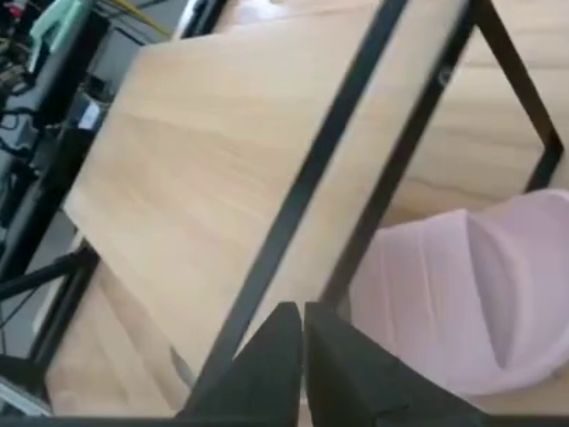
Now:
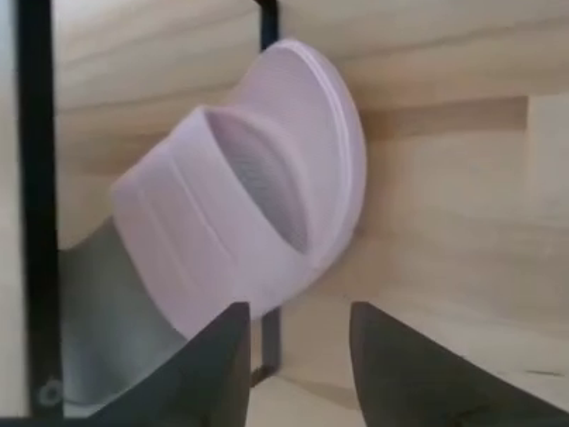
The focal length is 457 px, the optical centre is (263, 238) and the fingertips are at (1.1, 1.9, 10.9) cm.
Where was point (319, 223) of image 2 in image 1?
[524, 351]
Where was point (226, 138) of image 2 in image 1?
[475, 246]
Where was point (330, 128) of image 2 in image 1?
out of view
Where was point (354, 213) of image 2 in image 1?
[561, 359]
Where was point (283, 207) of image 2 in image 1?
[499, 323]
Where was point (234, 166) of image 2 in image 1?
[474, 271]
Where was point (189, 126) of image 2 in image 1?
[447, 221]
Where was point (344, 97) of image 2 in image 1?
out of view
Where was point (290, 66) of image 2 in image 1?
[561, 213]
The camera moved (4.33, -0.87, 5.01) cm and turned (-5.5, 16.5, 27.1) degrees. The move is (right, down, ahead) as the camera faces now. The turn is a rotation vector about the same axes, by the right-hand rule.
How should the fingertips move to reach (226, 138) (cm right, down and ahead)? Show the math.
In image 1: (475, 246)
Lens distortion: small
Without the rotation = (475, 246) rotated by (5.5, -16.5, -27.1) degrees = (309, 143)
Disparity in x = 309 - 226 = 83 px
Pixels from centre = 309 - 263 = 46 px
Depth = (focal length × move right - pixels from centre × move ahead) / disparity = (457 × 4.33 - 46 × 5.01) / 83 = (1978.81 - 230.46) / 83 = 1748.35 / 83 = 21.1 cm
Right of the camera = (x - centre x) × depth / focal length = (226 - 263) × 21.1 / 457 = -1.7 cm
Down from the camera = (y - centre y) × depth / focal length = (138 - 238) × 21.1 / 457 = -4.6 cm
Offset = (right, down, depth) - fingertips = (-1.7, -4.6, 21.1) - (1.1, 1.9, 10.9) = (-2.8, -6.5, 10.2) cm
Is that point where the fingertips would close? no
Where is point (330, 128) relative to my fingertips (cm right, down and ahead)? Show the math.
In image 1: out of view, so can't triangulate
Depth by eye ≈ 19.4 cm
Right of the camera = (x - centre x) × depth / focal length = (330 - 263) × 19.4 / 457 = 2.8 cm
Down from the camera = (y - centre y) × depth / focal length = (128 - 238) × 19.4 / 457 = -4.7 cm
Offset = (right, down, depth) - fingertips = (2.8, -4.7, 19.4) - (1.1, 1.9, 10.9) = (1.7, -6.6, 8.5) cm
Is that point where the fingertips would close? no
